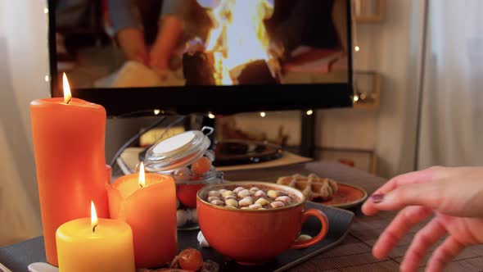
the tall orange candle at pixel [68, 162] vs the glass jar with lid farther = The glass jar with lid
the glass jar with lid breadth = 4 inches
the tall orange candle at pixel [68, 162] measured width = 3 inches
the orange mug at pixel [255, 224] estimated length = 5 inches
